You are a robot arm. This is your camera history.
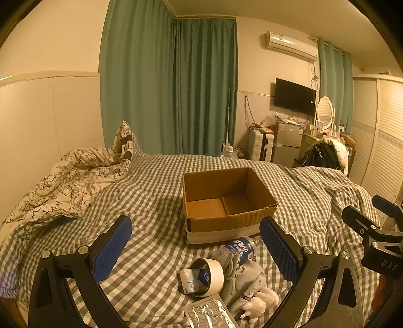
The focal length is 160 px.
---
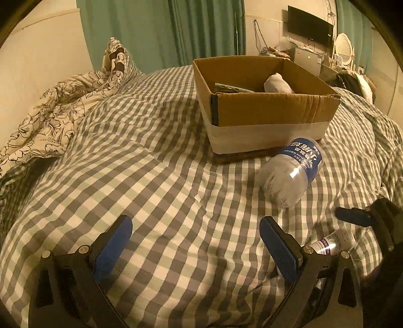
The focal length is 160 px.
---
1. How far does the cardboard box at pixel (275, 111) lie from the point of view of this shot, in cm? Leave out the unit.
15.2
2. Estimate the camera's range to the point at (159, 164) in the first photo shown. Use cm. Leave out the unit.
72.1
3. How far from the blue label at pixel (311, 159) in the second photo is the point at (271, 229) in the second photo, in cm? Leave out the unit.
11.9
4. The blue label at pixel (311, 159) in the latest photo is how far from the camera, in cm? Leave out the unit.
14.6
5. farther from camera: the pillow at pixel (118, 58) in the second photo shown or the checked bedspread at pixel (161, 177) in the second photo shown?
pillow
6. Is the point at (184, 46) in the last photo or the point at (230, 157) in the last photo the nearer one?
point at (230, 157) in the last photo
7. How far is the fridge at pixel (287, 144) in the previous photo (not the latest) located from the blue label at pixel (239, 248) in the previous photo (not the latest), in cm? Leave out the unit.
192.3
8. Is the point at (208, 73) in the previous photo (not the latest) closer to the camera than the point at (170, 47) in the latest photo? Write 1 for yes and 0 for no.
0
